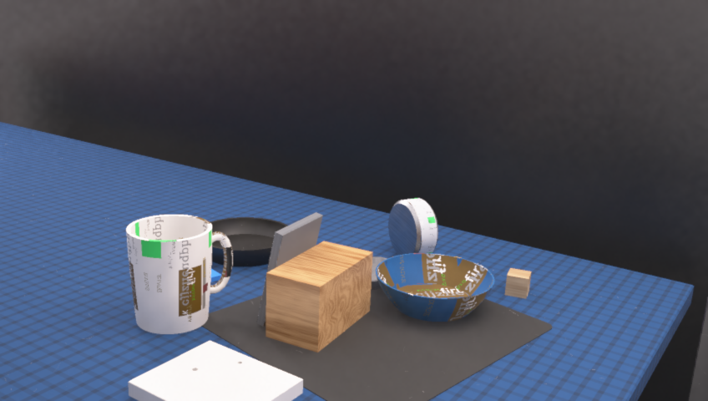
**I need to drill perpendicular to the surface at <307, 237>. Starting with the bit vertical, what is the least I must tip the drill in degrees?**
78

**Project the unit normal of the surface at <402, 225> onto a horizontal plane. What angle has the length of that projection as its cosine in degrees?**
0

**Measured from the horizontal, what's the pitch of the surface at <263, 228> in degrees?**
66

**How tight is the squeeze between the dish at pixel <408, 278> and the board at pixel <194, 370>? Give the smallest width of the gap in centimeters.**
18.3

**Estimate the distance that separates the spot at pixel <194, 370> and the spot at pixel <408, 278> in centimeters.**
32.8

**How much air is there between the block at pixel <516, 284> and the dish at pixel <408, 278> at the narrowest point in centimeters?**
3.6

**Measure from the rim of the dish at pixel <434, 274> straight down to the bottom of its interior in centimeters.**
3.3

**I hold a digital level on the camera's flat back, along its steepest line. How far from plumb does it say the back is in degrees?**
17

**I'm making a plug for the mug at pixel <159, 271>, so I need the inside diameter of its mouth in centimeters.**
8.2

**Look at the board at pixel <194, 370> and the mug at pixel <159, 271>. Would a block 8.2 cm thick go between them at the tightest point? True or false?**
false

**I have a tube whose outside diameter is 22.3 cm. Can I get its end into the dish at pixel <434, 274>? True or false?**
false

